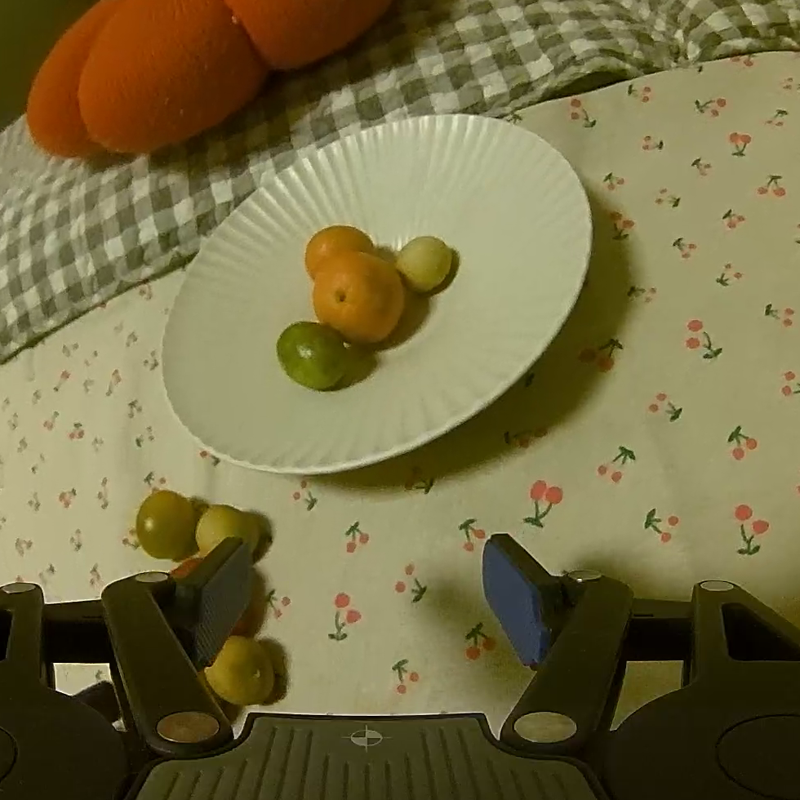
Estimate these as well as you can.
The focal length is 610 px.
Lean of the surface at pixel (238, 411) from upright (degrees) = 59 deg
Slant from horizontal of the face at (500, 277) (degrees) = 27 deg
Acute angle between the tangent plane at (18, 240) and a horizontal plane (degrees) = 20 deg
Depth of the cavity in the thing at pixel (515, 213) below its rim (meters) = 0.035 m
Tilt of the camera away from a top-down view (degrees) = 39 deg
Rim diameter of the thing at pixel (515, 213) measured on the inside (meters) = 0.199 m
